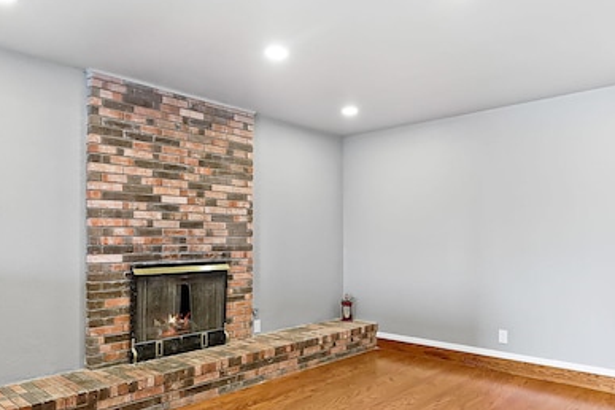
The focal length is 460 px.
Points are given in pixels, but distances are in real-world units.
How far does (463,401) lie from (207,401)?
1957 mm

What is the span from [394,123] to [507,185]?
1.38 metres

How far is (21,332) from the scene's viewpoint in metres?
3.09

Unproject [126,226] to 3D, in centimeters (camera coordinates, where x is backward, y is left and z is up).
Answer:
(-368, 147, -18)

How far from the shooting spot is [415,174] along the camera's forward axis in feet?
17.3

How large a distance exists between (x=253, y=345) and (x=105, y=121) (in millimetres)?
2274

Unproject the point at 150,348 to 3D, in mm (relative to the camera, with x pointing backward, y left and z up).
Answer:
(-3663, 1291, -1180)

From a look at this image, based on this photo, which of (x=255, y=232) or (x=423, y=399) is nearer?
(x=423, y=399)

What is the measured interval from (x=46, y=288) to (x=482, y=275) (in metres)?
3.91

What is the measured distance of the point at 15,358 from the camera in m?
3.05

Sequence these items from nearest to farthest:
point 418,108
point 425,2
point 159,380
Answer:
point 425,2 → point 159,380 → point 418,108

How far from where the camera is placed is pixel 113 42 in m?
3.11

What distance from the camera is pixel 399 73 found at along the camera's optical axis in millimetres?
3781

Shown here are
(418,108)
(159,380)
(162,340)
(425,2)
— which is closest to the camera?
(425,2)

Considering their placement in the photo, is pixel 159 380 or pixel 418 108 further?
pixel 418 108

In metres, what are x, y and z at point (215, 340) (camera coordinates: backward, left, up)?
(-4.18, 0.86, -1.26)

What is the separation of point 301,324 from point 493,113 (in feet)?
9.77

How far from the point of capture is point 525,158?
453cm

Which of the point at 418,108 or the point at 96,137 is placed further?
the point at 418,108

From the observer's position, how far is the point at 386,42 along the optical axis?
3185 mm

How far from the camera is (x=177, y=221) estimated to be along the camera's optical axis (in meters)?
4.07

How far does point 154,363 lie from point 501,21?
3.37 meters

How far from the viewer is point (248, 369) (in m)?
3.82
